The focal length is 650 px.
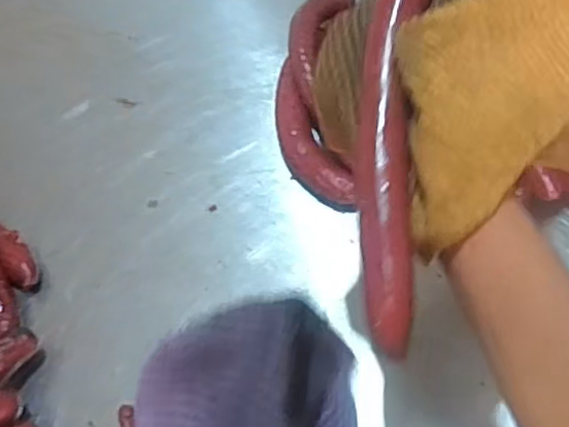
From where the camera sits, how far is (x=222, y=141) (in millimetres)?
894

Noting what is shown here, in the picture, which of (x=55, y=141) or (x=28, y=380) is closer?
(x=28, y=380)

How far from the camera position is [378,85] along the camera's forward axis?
1.413ft

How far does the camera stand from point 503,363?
1.266ft

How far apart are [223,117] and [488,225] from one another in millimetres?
577

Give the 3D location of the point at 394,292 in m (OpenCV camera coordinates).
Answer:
(0.069, 0.048, 0.398)

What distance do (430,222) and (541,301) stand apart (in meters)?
0.083

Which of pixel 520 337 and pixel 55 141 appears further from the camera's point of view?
pixel 55 141

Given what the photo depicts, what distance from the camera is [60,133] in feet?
3.104

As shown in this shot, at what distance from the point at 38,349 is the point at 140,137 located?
28.4 centimetres

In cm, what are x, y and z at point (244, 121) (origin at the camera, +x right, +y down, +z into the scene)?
(-4.6, -12.6, 90.8)

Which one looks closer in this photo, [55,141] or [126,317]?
[126,317]

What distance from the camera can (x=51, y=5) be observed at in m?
1.108

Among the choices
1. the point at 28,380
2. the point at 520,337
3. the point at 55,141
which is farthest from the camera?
the point at 55,141

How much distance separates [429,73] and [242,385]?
0.216 metres

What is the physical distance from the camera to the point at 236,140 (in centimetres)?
89.3

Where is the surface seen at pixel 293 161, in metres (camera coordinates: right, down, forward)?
(0.017, -0.067, 0.843)

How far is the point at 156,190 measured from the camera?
87.1cm

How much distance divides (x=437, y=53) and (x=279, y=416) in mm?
235

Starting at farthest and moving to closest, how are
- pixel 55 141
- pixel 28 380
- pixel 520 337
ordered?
1. pixel 55 141
2. pixel 28 380
3. pixel 520 337

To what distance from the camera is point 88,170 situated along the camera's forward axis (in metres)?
0.906

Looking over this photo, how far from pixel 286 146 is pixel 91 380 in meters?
0.334

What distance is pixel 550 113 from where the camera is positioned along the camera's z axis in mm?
411
